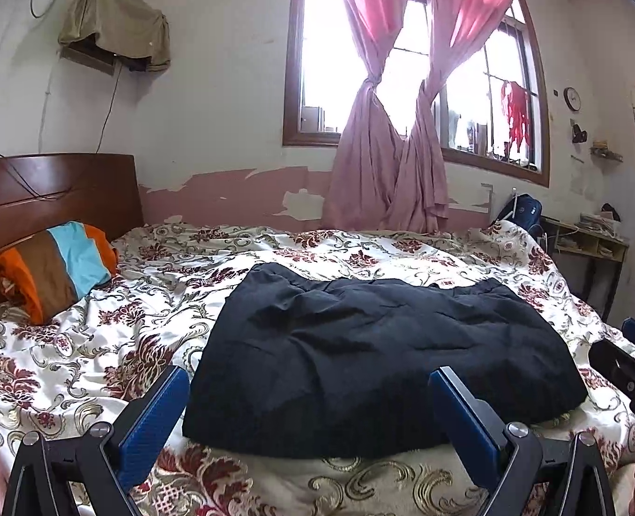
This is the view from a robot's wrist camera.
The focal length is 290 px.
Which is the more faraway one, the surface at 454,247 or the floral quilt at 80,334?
surface at 454,247
